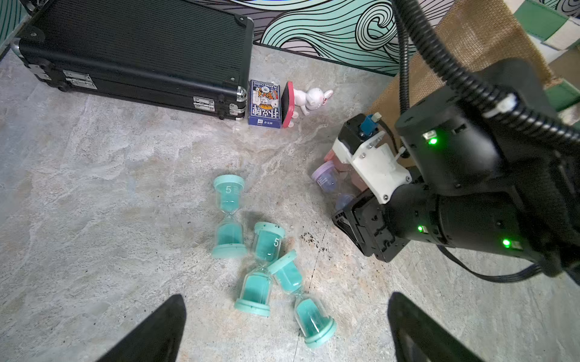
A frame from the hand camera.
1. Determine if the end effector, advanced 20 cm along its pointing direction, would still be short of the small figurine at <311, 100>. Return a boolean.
True
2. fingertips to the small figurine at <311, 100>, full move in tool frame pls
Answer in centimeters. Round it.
Go 5 cm to the right, 5 cm up and 35 cm forward.
